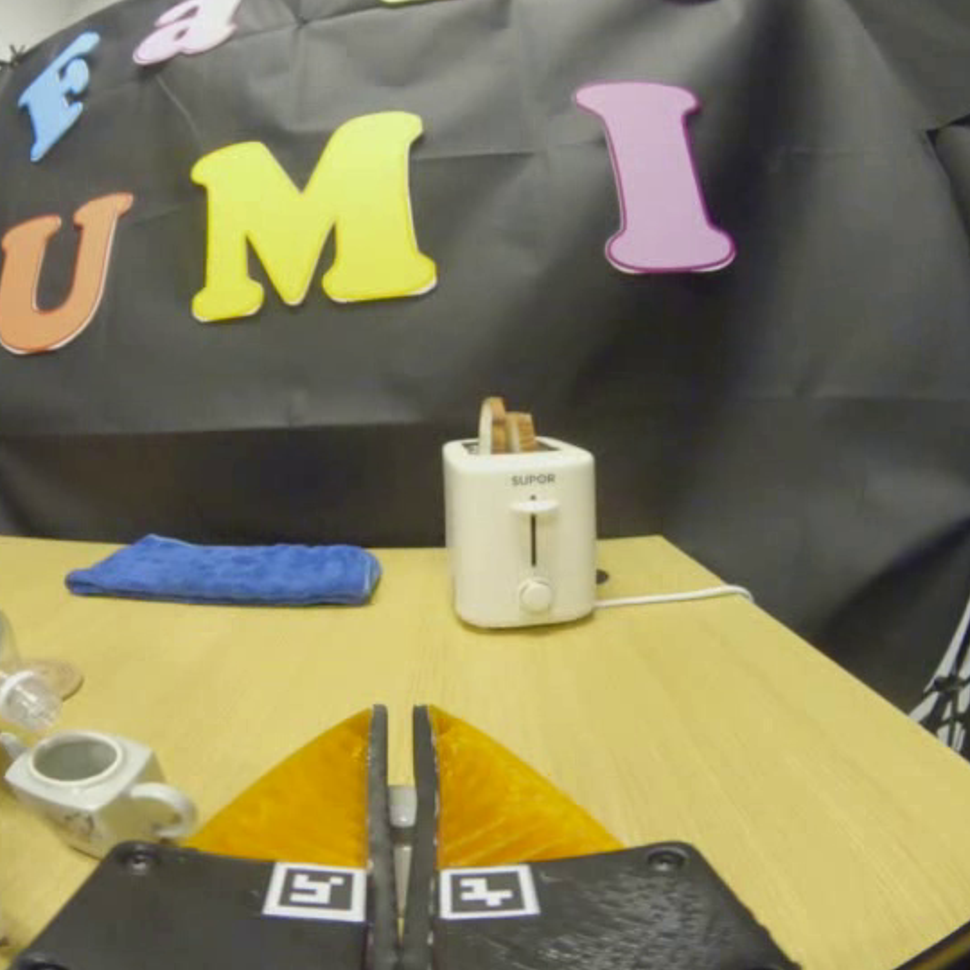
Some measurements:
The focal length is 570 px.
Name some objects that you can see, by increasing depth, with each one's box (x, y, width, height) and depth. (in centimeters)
- white mug: [5, 731, 193, 126], 16.4 cm
- white toaster: [442, 436, 154, 193], 45.0 cm
- blue towel: [66, 535, 315, 70], 60.0 cm
- yellow letter M: [190, 111, 246, 211], 69.0 cm

